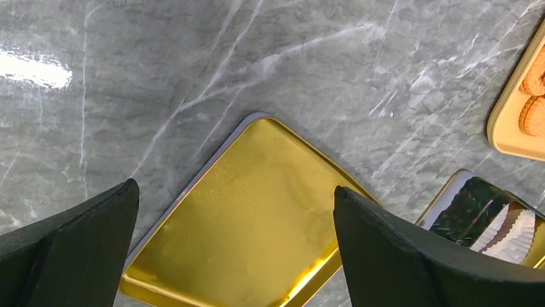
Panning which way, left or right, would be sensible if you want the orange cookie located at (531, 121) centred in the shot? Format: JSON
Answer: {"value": "right"}
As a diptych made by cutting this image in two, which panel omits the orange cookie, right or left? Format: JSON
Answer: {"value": "left"}
